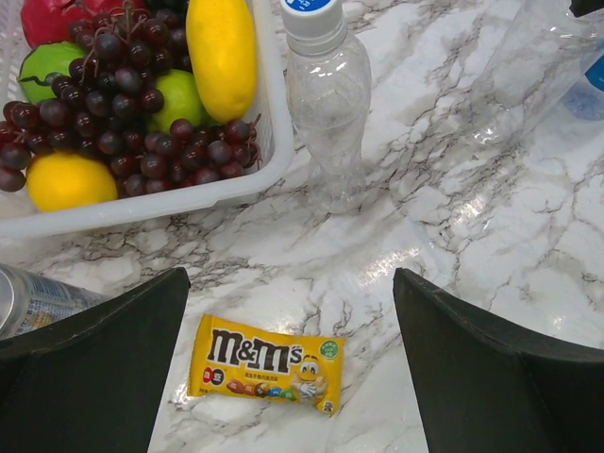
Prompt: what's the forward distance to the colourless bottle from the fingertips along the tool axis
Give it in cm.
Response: 11.2

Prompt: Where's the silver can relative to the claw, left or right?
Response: left

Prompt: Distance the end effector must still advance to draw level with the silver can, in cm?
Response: 3.0

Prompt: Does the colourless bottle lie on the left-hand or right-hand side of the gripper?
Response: right

